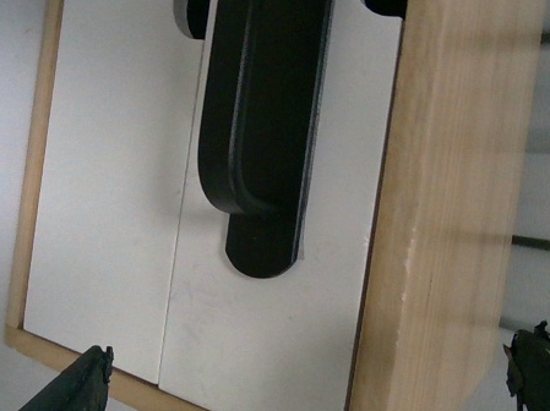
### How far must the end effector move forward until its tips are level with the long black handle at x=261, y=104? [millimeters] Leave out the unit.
76

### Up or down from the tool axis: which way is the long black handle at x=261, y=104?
up

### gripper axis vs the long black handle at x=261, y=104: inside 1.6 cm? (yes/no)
no

